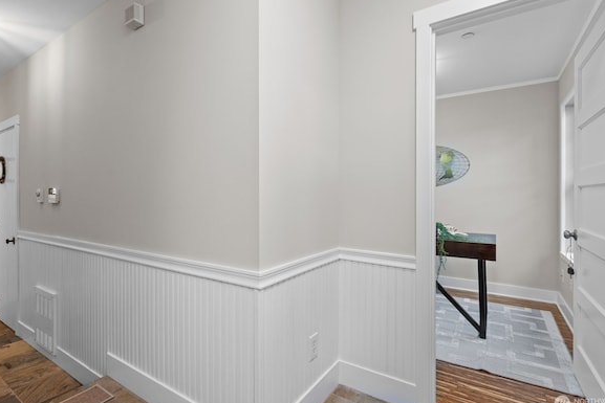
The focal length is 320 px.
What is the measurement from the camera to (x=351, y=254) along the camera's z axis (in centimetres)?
197

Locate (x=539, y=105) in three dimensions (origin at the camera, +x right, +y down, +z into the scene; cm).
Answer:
(266, -109, 363)

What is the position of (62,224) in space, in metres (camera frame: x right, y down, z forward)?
(-1.84, 0.18, 2.42)

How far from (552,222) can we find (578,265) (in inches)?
75.4

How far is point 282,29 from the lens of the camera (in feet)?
4.97

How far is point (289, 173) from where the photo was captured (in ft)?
5.16

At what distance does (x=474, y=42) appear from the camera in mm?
2743

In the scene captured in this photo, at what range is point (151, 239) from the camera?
180 centimetres

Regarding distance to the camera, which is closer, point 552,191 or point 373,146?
point 373,146

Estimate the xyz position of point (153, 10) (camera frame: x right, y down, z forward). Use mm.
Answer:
(-844, -1081, 1780)

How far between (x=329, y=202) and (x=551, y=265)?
3.16 meters

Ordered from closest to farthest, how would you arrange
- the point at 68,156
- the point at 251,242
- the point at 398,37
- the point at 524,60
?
the point at 251,242
the point at 398,37
the point at 68,156
the point at 524,60

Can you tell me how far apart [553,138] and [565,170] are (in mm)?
419

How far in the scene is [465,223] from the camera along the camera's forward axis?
4077 mm

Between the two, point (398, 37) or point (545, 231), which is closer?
point (398, 37)

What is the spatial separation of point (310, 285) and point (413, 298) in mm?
568

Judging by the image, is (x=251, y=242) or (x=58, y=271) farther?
(x=58, y=271)

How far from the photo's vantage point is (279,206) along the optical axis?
1.50 metres

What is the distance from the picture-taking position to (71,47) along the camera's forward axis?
2.32m

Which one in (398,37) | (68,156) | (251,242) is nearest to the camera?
(251,242)

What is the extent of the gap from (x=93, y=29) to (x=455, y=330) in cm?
366

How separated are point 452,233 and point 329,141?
1.77 m

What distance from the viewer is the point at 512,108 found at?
12.4 feet
